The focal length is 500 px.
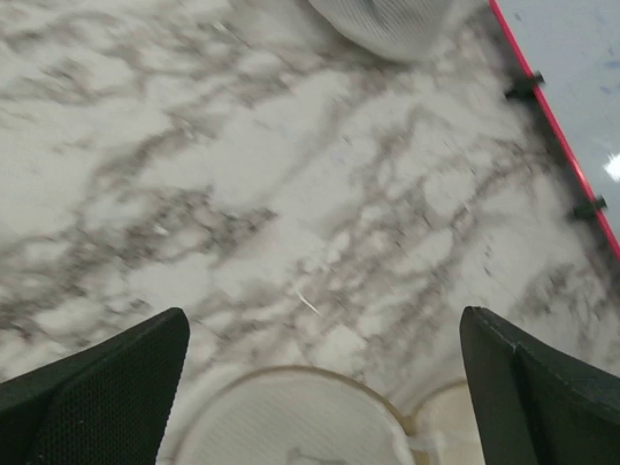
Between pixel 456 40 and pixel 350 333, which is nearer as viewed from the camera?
pixel 350 333

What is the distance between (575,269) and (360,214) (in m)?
0.239

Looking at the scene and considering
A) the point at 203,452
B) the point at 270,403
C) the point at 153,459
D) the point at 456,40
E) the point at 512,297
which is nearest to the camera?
the point at 153,459

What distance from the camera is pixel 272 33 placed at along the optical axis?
0.477m

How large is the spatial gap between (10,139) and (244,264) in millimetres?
184

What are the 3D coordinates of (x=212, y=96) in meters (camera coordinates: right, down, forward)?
(-0.081, -0.114, 0.431)

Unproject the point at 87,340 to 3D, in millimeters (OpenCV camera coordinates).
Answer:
(-144, 71, 332)

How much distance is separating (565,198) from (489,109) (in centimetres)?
12.6

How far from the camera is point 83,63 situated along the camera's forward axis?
40.7 cm

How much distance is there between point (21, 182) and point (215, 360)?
181mm

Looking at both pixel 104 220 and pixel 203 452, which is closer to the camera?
pixel 203 452

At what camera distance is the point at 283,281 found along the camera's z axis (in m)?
0.387

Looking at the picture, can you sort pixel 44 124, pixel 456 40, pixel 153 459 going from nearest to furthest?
pixel 153 459
pixel 44 124
pixel 456 40

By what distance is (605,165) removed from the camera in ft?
1.616

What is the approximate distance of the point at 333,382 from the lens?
34.4 cm

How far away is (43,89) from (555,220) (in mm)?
477

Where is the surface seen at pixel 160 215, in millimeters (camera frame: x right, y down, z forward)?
(-110, -12, 378)

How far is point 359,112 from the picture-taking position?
474mm

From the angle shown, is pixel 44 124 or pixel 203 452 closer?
pixel 203 452

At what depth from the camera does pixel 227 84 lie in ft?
1.444

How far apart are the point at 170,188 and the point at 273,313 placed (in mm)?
123

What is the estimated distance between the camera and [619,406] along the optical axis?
0.228 ft

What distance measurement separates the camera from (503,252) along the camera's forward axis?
1.525ft
